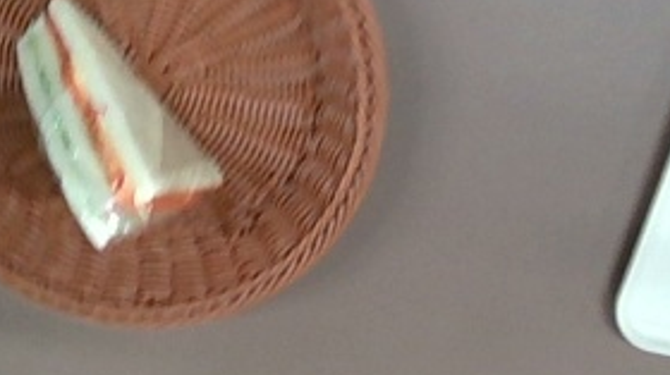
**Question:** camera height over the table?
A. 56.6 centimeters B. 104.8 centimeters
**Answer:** A.

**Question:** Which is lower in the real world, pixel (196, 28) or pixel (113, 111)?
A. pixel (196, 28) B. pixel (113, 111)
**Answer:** A.

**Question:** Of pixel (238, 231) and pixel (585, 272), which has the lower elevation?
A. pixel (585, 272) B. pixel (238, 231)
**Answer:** A.

